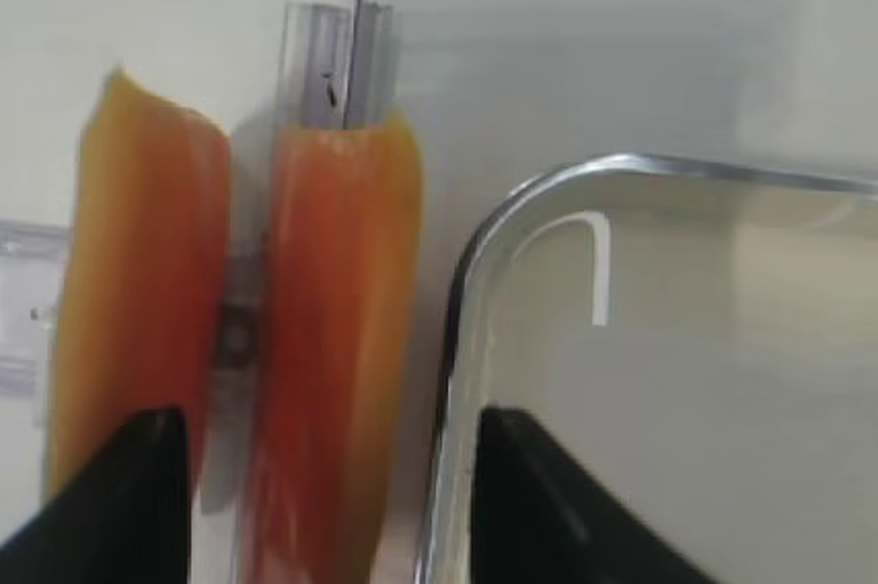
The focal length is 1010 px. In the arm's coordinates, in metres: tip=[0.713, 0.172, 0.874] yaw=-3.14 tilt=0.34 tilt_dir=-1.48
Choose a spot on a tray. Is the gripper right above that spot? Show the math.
Tray: pixel (445, 449)
Spot straight below the gripper: (331, 450)
Gap right in the picture: about 0.021 m
Gap up in the picture: about -0.020 m
Picture right, in the arm's axes = (cos(yaw), sin(yaw)) = (cos(-3.14), sin(-3.14)) = (-1.000, -0.002)
Picture up, in the arm's axes = (-sin(yaw), cos(yaw)) = (0.002, -1.000)
Move = gap right * picture right + gap up * picture up = 0.021 * (-1.000, -0.002) + (-0.020) * (0.002, -1.000) = (-0.021, 0.020) m
Target = tip + move = (0.713, 0.172) + (-0.021, 0.020) = (0.692, 0.192) m
Length of the move = sqrt((-0.021)^2 + 0.020^2) = 0.029 m
Lined up (within 0.02 m)? 0.029 >= 0.02, so no
